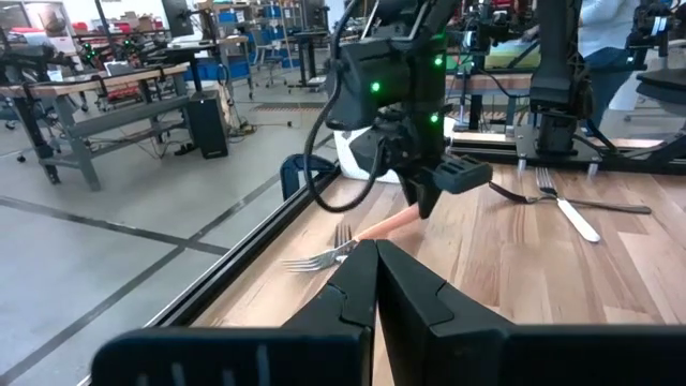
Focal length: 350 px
| depth reading for pixel (373, 102) | 0.33 metres |
| pixel (585, 205) vs pixel (238, 305) nearer camera | pixel (238, 305) |
| pixel (373, 102) to pixel (41, 204) dist | 3.60 metres |
| viewer distance to pixel (183, 150) | 3.75 metres |
| estimated depth of pixel (636, 125) | 3.17 metres |
| camera range to pixel (41, 204) | 2.86 metres |
